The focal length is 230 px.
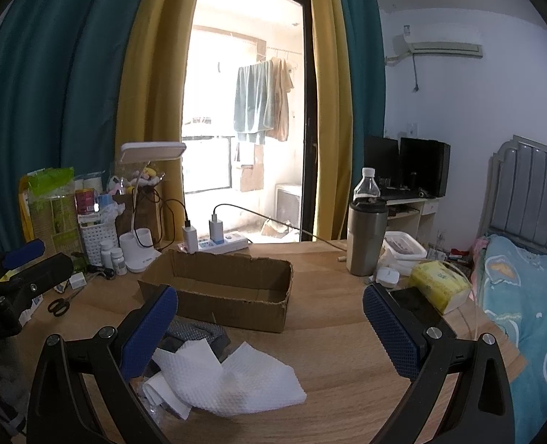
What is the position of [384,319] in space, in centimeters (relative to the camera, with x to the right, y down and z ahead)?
(4.8, 4.2, 8.2)

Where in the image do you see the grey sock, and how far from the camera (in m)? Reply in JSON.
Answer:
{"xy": [193, 331], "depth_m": 0.256}

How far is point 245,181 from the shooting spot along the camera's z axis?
6.694ft

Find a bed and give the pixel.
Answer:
[522, 291]

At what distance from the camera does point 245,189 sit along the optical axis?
2085 mm

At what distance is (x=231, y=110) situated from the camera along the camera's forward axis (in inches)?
73.11

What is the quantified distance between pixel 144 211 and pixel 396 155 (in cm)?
180.6

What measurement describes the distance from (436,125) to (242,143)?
70.93 inches

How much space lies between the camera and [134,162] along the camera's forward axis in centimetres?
35.3

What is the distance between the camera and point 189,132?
1.809m

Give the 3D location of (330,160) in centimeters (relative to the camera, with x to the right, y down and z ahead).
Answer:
(28.4, -30.2, 106.2)

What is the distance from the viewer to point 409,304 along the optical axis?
13.84 inches

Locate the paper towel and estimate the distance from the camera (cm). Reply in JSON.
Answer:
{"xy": [229, 378], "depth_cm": 19.6}

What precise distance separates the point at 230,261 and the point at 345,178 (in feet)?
2.947

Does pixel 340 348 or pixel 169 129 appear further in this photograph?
pixel 169 129

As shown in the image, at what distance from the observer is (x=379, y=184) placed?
63.86 inches

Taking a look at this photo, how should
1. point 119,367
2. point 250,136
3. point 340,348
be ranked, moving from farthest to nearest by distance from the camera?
point 250,136
point 340,348
point 119,367

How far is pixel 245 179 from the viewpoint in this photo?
2034 millimetres

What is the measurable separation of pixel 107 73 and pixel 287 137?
4.735 feet

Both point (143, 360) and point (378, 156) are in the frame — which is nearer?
point (143, 360)
